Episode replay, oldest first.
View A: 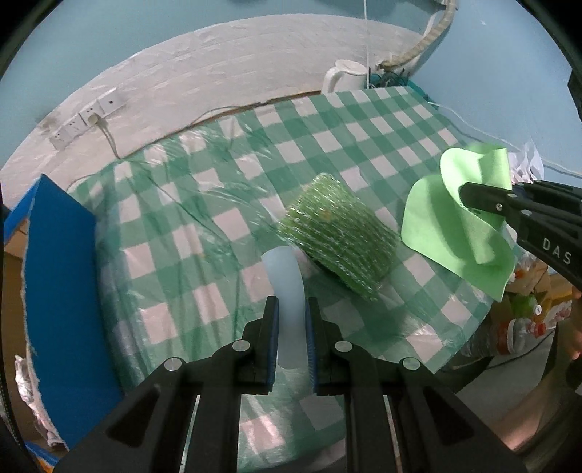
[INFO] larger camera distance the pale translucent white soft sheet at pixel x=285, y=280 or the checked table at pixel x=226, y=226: checked table
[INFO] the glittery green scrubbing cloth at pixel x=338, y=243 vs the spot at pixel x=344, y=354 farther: glittery green scrubbing cloth at pixel x=338, y=243
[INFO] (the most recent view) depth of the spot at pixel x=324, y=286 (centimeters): 21.6
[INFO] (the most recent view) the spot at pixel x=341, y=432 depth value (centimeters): 14.7
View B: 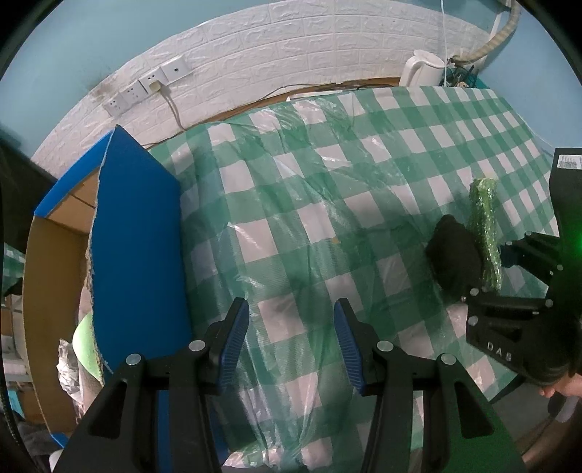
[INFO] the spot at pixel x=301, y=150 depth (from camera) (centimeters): 22.1
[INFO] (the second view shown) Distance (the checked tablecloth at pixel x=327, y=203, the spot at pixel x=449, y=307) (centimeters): 15.8
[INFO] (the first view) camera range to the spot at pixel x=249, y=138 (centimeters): 26.7
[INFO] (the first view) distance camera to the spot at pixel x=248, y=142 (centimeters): 26.5
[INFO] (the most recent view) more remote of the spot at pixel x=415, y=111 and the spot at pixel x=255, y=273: spot at pixel x=415, y=111
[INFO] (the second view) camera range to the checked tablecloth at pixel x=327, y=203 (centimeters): 20.6
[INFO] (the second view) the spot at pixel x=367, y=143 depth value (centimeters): 22.3
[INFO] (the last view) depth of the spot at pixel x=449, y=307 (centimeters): 17.0
